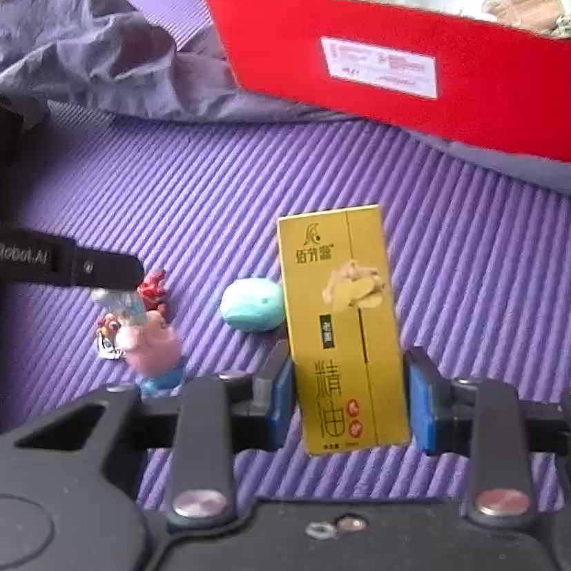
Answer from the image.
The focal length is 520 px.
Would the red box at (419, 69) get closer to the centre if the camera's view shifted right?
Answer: Yes
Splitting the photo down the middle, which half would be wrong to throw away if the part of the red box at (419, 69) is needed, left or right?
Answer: Right
